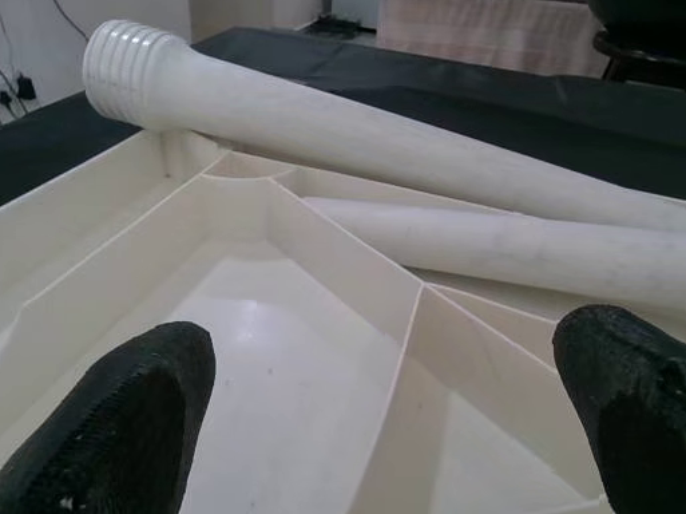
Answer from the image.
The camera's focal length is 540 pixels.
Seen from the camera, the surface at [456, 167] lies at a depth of 10.7 in.
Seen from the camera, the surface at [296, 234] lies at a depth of 10.1 in.
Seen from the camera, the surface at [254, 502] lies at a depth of 6.0 in.
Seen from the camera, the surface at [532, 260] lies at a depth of 9.3 in.
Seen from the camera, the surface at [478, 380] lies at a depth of 7.6 in.
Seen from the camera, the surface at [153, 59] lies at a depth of 11.1 in.
